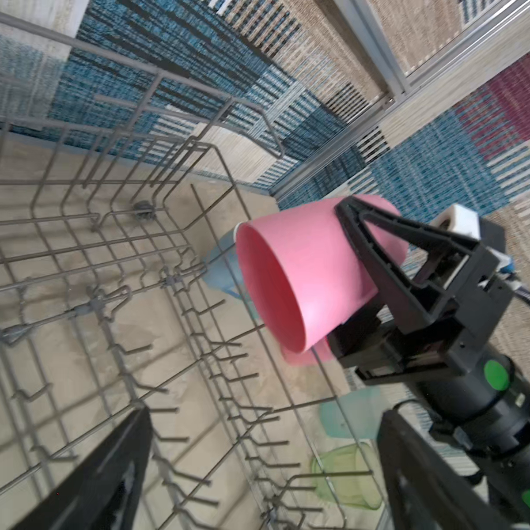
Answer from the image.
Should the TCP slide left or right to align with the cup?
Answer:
Right.
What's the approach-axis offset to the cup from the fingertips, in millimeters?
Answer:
77 millimeters.
